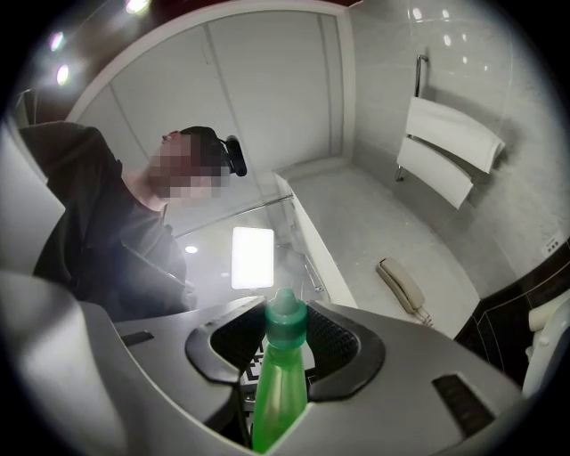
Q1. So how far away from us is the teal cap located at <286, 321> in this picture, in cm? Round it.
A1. 8 centimeters

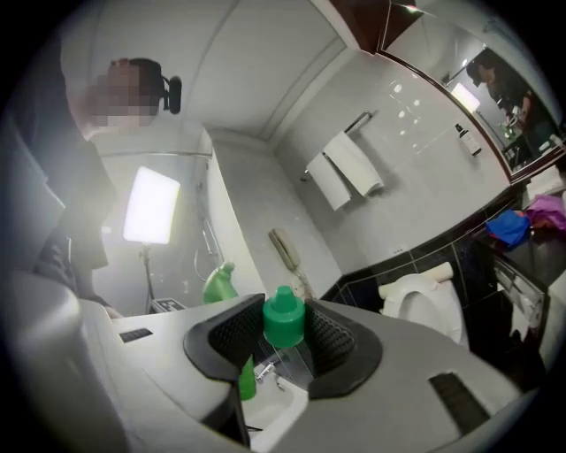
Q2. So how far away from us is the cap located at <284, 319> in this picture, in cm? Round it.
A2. 9 centimeters

